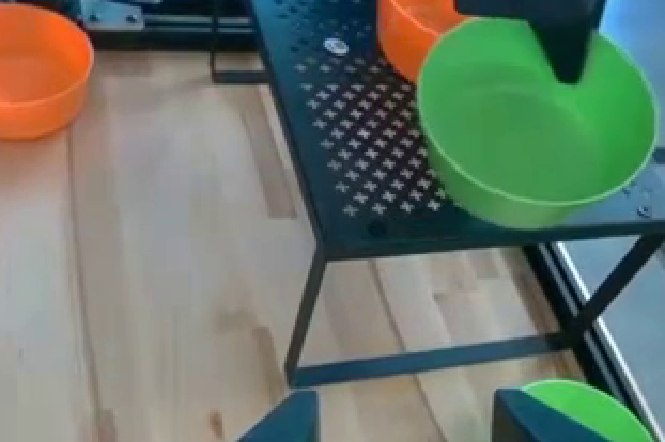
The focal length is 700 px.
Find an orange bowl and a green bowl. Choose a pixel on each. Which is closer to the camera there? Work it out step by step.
Orange bowl: pixel (5, 54), depth: about 56.0 cm
Green bowl: pixel (537, 141), depth: about 38.4 cm
Compare the depths: 38.4 < 56.0
Answer: green bowl
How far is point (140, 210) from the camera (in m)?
0.520
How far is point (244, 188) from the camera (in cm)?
55.6
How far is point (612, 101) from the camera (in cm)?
37.1
